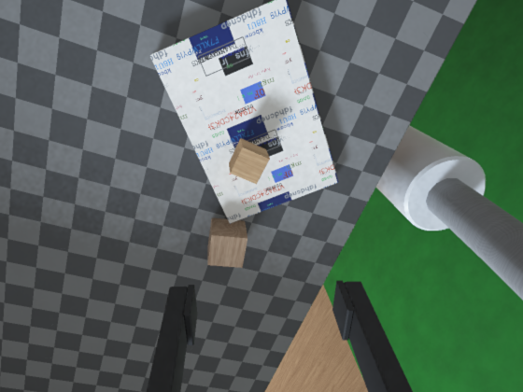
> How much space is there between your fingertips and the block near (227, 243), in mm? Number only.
241
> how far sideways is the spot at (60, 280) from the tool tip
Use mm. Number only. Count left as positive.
219
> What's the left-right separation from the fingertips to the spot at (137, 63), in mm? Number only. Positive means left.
97
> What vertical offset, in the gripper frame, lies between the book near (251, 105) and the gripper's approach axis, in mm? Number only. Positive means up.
20
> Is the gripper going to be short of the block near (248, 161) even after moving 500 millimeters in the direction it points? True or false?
False
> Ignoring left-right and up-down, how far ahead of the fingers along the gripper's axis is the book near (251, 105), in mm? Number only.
236
